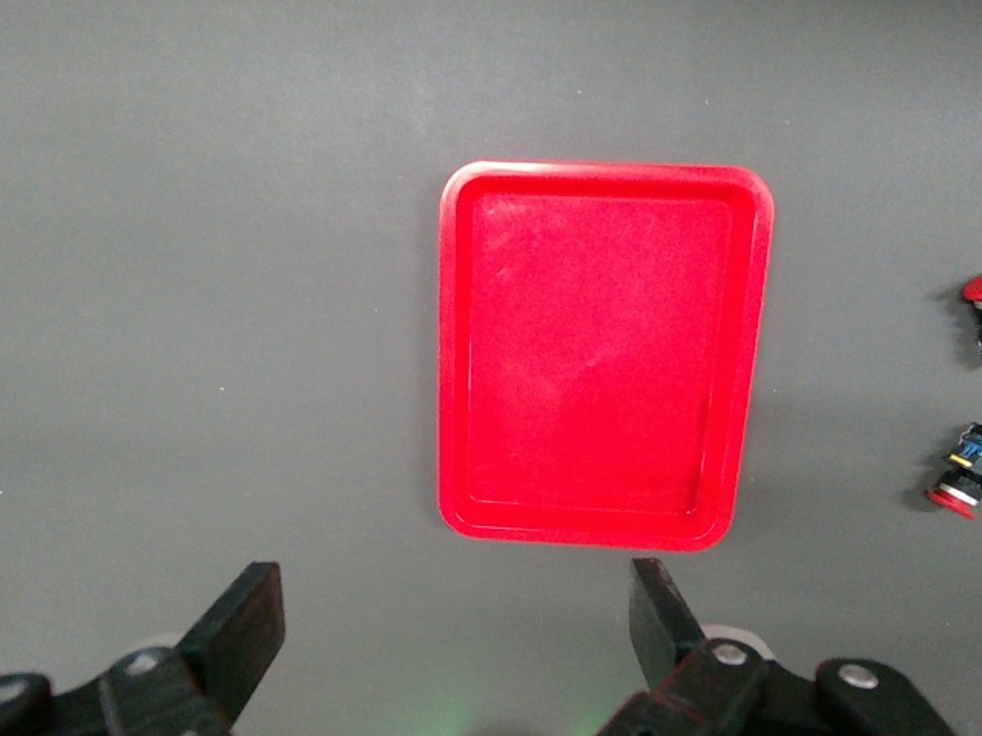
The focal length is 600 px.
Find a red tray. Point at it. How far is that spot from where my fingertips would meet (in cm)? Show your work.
Where the fingertips would meet: pixel (458, 599), depth ≈ 16.4 cm
Red tray: pixel (602, 284), depth ≈ 51.3 cm
Forward = object depth - fingertip depth = 51.3 - 16.4 = 34.9 cm
Right of the fingertips ≈ 10.2 cm
Down from the fingertips ≈ -14.0 cm
Straight-line distance = √(forward² + right² + down²) = √(34.9² + 10.2² + (-14.0)²) = 39.0 cm
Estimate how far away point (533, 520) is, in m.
0.555
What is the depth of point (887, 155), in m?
0.472
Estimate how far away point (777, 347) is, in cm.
51.7
